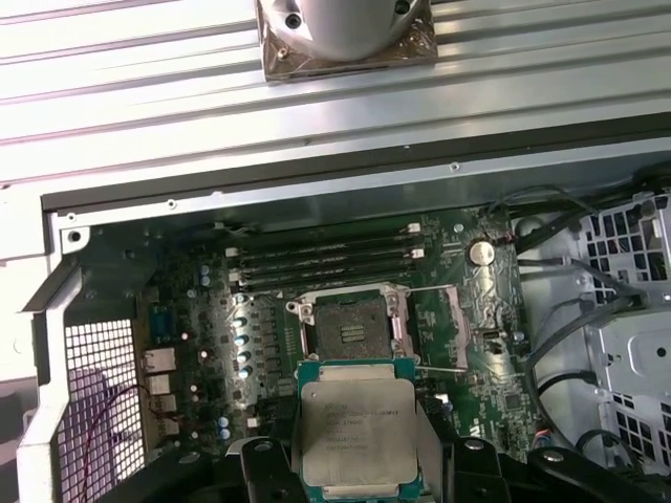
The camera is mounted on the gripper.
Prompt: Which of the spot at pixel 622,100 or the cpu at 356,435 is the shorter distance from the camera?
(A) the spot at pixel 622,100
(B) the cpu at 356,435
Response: (B)

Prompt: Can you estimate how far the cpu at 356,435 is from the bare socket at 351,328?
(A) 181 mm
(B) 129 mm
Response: (A)

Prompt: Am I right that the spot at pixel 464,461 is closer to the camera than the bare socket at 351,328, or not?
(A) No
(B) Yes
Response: (B)

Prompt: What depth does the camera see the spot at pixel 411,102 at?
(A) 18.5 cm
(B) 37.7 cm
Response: (B)

